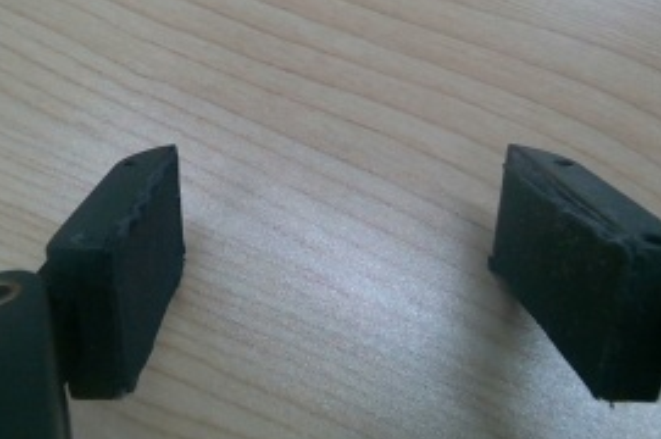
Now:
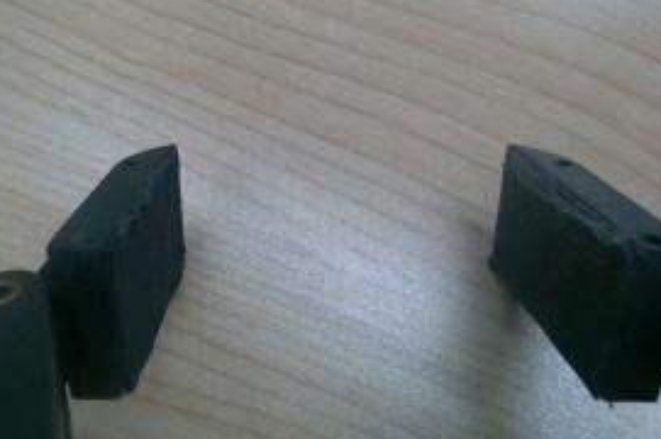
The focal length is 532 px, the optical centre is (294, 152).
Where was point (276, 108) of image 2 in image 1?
[290, 126]
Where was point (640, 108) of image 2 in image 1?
out of view
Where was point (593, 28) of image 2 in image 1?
[614, 46]
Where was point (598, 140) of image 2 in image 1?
[620, 163]
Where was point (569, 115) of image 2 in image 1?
[590, 137]
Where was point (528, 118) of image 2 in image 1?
[547, 139]
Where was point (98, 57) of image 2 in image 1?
[109, 71]
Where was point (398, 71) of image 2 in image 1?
[415, 89]
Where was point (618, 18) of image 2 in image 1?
[639, 36]
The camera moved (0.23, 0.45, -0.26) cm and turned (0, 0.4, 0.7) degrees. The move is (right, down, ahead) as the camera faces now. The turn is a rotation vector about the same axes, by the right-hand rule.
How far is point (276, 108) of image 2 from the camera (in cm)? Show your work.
Match in image 1: (290, 126)
Lens distortion: small
With the camera's turn undone = (290, 126) rotated by (0, -0.4, -0.7) degrees = (286, 126)
Disparity in y = 126 − 108 = 18 px
Pixels from centre = 126 − 152 = -26 px
Depth = (focal length × move down − pixels from centre × move ahead) ÷ disparity = (532 × 0.45 − (-26) × (-0.26)) ÷ 18 = (239.4 − 6.76) ÷ 18 = 232.64 ÷ 18 = 12.9 cm
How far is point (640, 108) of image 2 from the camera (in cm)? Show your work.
Match in image 1: out of view, so can't triangulate
Depth by eye ≈ 12.4 cm
